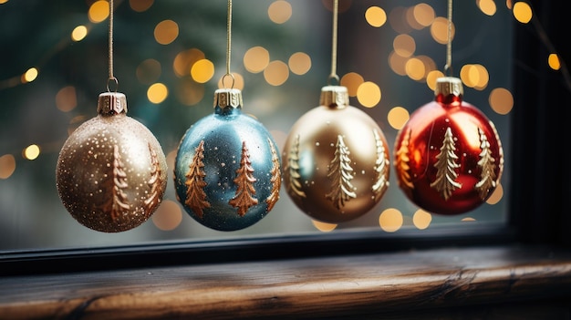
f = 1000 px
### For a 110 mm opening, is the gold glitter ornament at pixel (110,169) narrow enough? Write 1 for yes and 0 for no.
1

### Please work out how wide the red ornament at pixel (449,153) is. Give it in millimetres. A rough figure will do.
Approximately 74 mm.

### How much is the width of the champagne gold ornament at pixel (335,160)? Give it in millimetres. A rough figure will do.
About 70 mm, judging by the image.

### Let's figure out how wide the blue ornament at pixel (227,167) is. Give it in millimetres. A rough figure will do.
Probably around 68 mm.

